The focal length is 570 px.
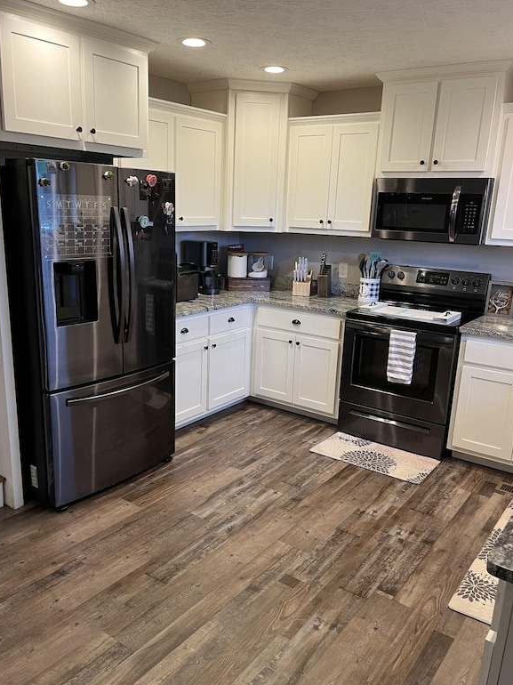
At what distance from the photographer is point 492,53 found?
327cm

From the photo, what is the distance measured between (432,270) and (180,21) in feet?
7.71

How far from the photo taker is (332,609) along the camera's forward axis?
237cm

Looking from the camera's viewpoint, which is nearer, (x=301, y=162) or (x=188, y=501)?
(x=188, y=501)

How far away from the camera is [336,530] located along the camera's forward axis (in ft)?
9.66

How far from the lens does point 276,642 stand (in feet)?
7.10

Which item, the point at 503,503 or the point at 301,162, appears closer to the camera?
the point at 503,503

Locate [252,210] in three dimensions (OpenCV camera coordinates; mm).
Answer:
(-36, -1033, 4475)

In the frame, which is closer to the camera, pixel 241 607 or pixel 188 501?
pixel 241 607

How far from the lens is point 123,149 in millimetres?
3267

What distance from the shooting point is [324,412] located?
4.29 meters

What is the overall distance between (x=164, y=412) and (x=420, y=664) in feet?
6.47

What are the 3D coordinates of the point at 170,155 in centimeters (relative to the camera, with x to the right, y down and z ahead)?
(-59, -128, 390)

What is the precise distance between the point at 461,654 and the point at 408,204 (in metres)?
2.77

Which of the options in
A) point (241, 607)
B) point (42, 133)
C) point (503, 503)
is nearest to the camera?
point (241, 607)

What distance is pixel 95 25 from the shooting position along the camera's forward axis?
9.59 feet

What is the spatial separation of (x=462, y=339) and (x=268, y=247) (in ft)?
6.68

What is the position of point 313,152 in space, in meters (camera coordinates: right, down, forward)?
(0.42, -1.42, 4.29)

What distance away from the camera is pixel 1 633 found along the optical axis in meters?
2.13

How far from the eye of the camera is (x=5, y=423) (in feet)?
9.47

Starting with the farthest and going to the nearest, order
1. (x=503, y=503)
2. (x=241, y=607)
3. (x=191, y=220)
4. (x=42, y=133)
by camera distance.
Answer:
(x=191, y=220) > (x=503, y=503) > (x=42, y=133) > (x=241, y=607)

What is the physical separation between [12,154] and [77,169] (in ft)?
1.82

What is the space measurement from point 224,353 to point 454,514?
6.29 feet
